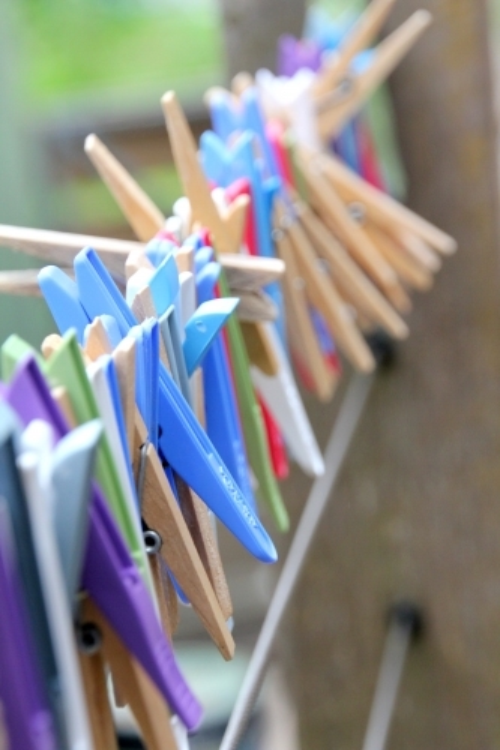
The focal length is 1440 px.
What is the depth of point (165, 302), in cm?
30.5
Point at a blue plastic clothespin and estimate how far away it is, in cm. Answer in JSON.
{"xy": [177, 420], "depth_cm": 28.8}
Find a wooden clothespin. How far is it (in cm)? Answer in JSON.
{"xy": [168, 518], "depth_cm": 27.8}
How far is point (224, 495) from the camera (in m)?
0.293
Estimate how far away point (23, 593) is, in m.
0.236
